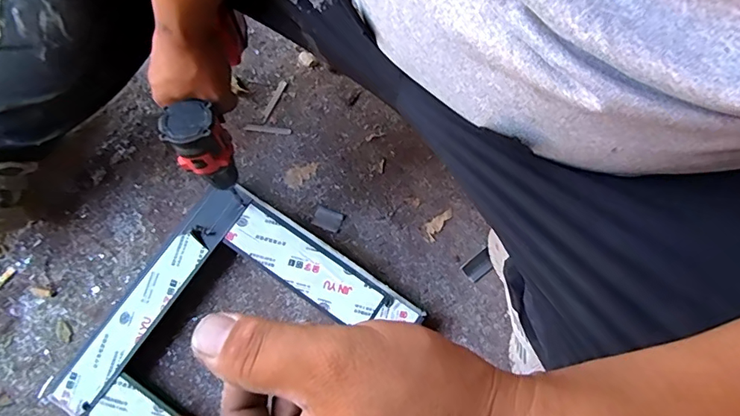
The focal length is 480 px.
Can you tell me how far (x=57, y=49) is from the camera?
21.72 inches

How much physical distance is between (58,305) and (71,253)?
7.8 centimetres

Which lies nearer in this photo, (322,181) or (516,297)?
(516,297)

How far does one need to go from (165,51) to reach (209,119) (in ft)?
0.259

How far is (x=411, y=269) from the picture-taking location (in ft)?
2.406

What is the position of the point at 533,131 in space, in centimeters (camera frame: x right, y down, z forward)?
(10.2, -4.7, 29.7)

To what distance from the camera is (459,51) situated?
286 millimetres

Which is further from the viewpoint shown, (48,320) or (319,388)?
(48,320)

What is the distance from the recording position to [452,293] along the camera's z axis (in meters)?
0.728

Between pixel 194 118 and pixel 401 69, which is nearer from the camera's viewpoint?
pixel 401 69

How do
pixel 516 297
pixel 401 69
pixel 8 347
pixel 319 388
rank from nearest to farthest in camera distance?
pixel 319 388 < pixel 401 69 < pixel 516 297 < pixel 8 347

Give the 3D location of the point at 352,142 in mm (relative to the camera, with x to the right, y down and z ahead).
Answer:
(-28, -107, 775)

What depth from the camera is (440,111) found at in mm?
351

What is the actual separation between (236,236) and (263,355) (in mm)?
553

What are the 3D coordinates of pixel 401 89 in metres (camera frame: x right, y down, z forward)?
(0.025, -0.094, 0.376)

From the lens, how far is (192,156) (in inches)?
20.44

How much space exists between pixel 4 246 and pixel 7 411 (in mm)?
236

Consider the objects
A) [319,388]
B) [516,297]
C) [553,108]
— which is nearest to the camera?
[319,388]

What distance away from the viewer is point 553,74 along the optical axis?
0.251m

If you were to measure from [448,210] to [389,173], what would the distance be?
0.112 m

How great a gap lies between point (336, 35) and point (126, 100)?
19.91 inches

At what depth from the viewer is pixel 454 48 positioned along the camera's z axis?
0.286m

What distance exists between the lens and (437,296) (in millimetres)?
726
